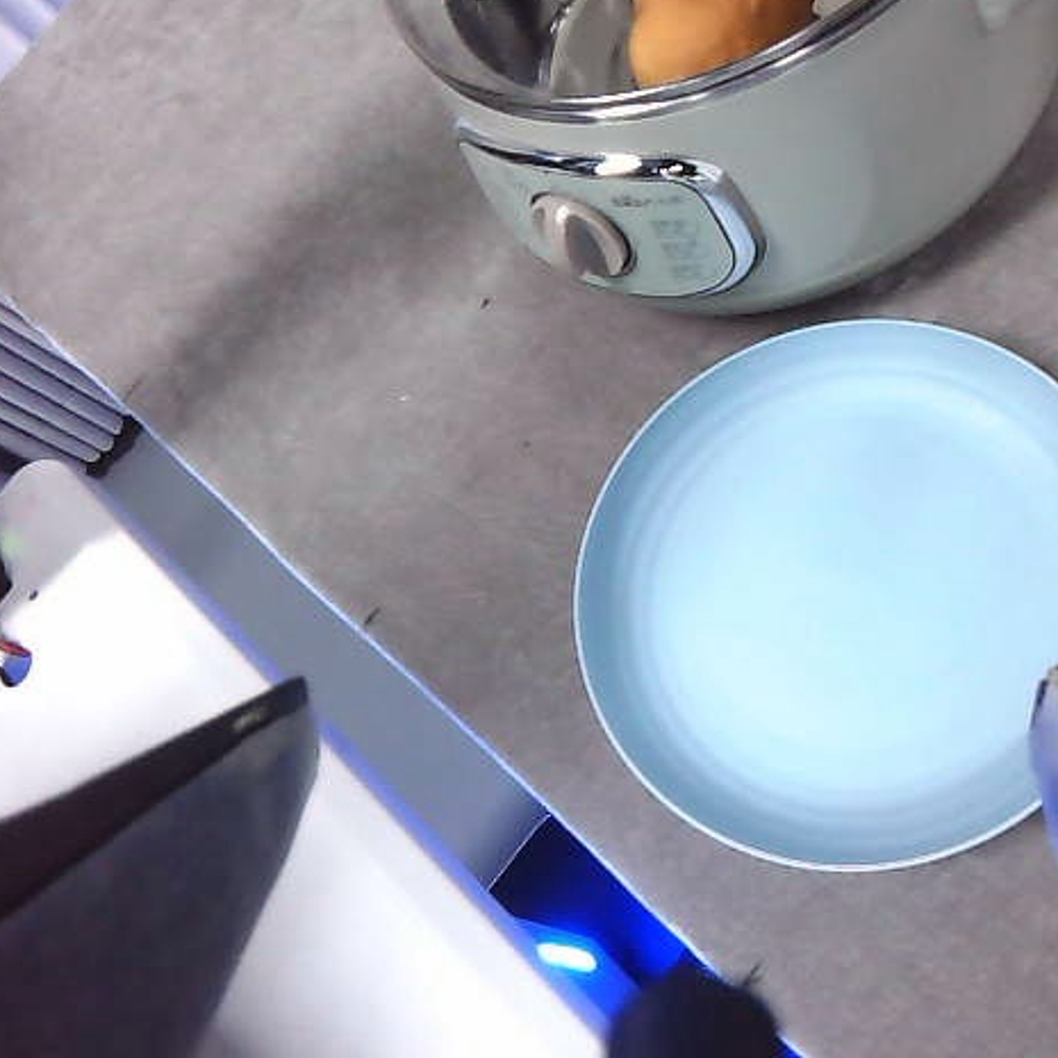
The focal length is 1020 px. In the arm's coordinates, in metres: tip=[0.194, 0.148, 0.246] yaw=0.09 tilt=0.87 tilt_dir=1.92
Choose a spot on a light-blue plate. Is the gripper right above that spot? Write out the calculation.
Light-blue plate: pixel (849, 544)
Spot straight below the gripper: (882, 897)
Gap right in the picture ≈ 0.000 m
Gap up in the picture ≈ 0.123 m
Picture right, in the arm's axes = (cos(yaw), sin(yaw)) = (cos(0.09), sin(0.09)) = (0.996, 0.090)
Picture up, in the arm's axes = (-sin(yaw), cos(yaw)) = (-0.090, 0.996)
Move = gap right × picture right + gap up × picture up = 0.000 × (0.996, 0.090) + 0.123 × (-0.090, 0.996) = (-0.011, 0.123) m
Goal = tip + move = (0.194, 0.148) + (-0.011, 0.123) = (0.183, 0.271) m
Length of the move = √((-0.011)² + 0.123²) = 0.123 m
Lined up (within 0.02 m)? 0.123 ≥ 0.02, so no
